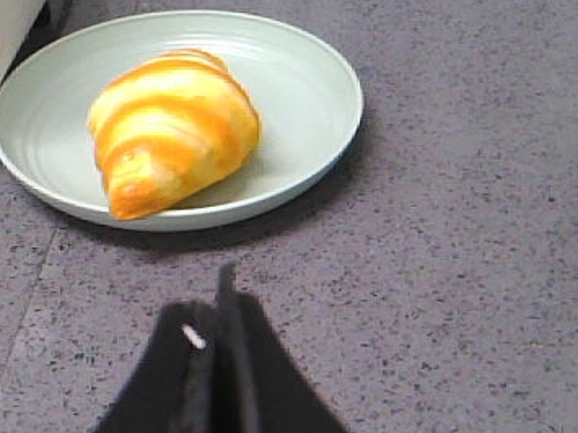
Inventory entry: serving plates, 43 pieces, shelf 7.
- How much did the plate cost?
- I can't tell the plate's price from a photo.
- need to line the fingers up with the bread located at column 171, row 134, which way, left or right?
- left
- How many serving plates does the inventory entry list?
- 43 pieces
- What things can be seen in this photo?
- There is a croissant, a pale green plate, a speckled grey surface, dark gripper fingers at the bottom, and part of a pale object in the top left corner.
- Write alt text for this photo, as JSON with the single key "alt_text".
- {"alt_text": "A croissant on a pale green plate on a speckled grey surface, with dark gripper fingers in the foreground"}
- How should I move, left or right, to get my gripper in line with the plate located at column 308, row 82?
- right
